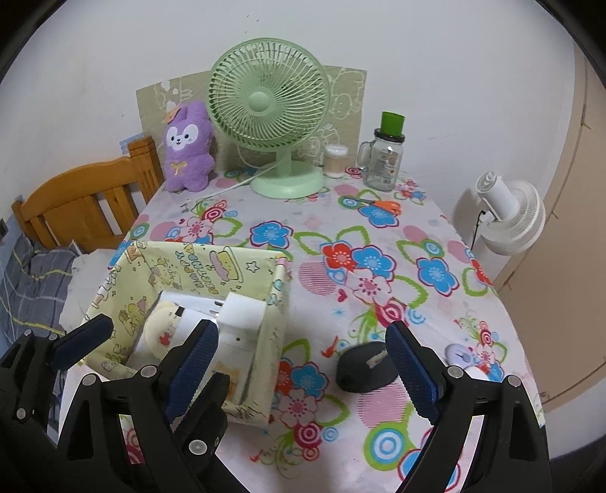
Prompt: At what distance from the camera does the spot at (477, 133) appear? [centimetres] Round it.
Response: roughly 51 cm

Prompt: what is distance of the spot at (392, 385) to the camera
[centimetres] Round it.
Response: roughly 22 cm

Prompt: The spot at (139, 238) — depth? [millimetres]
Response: roughly 383 mm

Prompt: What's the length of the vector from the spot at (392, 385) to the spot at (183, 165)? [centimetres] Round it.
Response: roughly 57 cm

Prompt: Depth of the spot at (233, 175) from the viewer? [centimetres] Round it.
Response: roughly 56 cm

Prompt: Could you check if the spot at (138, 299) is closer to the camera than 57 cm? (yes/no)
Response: yes

